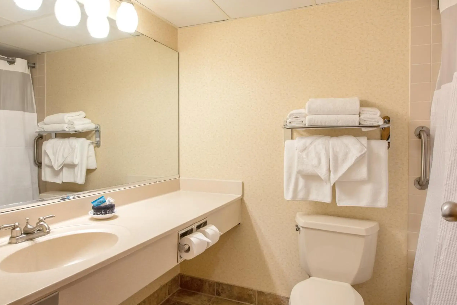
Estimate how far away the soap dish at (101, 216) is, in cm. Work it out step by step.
Opposite edges: (88, 214), (115, 215)
True span ≈ 13.4 cm
Apparent span = √((115 - 88)² + (215 - 214)²) = 27 px
Focal length ≈ 270 px
Distance = focal length · true span / apparent span = 270 · 13.4 / 27 = 134.0 cm
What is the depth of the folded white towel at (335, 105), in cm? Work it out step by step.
Opposite edges: (305, 106), (360, 106)
True span ≈ 31.1 cm
Apparent span = 360 - 305 = 55 px
Distance = focal length · true span / apparent span = 270 · 31.1 / 55 = 152.7 cm
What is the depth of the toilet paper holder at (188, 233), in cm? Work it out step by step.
Opposite edges: (206, 218), (177, 262)
True span ≈ 25.0 cm
Apparent span = √((206 - 177)² + (262 - 218)²) = 53 px
Distance = focal length · true span / apparent span = 270 · 25.0 / 53 = 127.4 cm
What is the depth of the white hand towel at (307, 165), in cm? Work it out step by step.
Opposite edges: (307, 137), (307, 200)
True span ≈ 38.8 cm
Apparent span = 200 - 137 = 63 px
Distance = focal length · true span / apparent span = 270 · 38.8 / 63 = 166.3 cm
